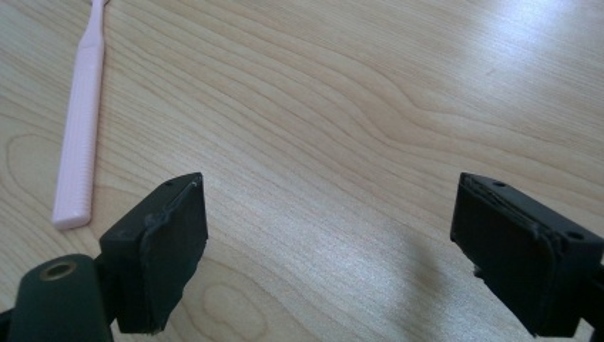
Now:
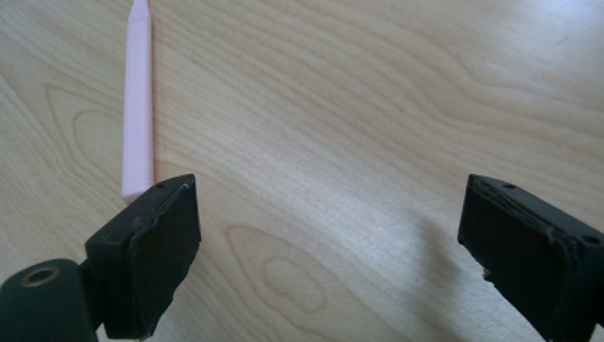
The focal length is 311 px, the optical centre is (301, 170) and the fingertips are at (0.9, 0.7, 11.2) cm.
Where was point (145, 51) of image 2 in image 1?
[94, 76]
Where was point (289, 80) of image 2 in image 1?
[239, 105]
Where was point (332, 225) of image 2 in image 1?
[276, 248]
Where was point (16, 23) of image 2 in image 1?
out of view
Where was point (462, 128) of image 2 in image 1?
[404, 150]
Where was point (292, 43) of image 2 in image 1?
[244, 71]
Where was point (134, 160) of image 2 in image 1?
[70, 184]
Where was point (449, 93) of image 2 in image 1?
[392, 118]
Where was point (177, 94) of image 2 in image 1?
[124, 118]
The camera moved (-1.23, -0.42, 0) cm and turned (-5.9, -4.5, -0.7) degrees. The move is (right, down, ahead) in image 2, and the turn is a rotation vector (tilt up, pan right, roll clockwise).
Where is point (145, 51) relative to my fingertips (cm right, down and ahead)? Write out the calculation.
Match in image 1: (94, 76)
Lens distortion: small
With the camera's turn undone = (94, 76) rotated by (5.9, 4.5, 0.7) degrees = (122, 43)
Disparity in x = 122 - 145 = -23 px
Pixels from centre = 122 - 301 = -179 px
Depth = (focal length * move right - pixels from centre * move ahead) / disparity = (311 * (-1.23) - (-179) * 0) / (-23) = (-382.53 - 0) / (-23) = -382.53 / (-23) = 16.6 cm
Right of the camera = (x - centre x) * depth / focal length = (145 - 301) * 16.6 / 311 = -8.3 cm
Down from the camera = (y - centre y) * depth / focal length = (51 - 170) * 16.6 / 311 = -6.4 cm
Offset = (right, down, depth) - fingertips = (-8.3, -6.4, 16.6) - (0.9, 0.7, 11.2) = (-9.2, -7.1, 5.4) cm
Between the fingers? no
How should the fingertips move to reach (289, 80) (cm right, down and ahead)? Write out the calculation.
Match in image 1: (239, 105)
Lens distortion: small
With the camera's turn undone = (239, 105) rotated by (5.9, 4.5, 0.7) degrees = (264, 71)
Disparity in x = 264 - 289 = -25 px
Pixels from centre = 264 - 301 = -37 px
Depth = (focal length * move right - pixels from centre * move ahead) / disparity = (311 * (-1.23) - (-37) * 0) / (-25) = (-382.53 - 0) / (-25) = -382.53 / (-25) = 15.3 cm
Right of the camera = (x - centre x) * depth / focal length = (289 - 301) * 15.3 / 311 = -0.6 cm
Down from the camera = (y - centre y) * depth / focal length = (80 - 170) * 15.3 / 311 = -4.4 cm
Offset = (right, down, depth) - fingertips = (-0.6, -4.4, 15.3) - (0.9, 0.7, 11.2) = (-1.5, -5.1, 4.1) cm
Between the fingers? no
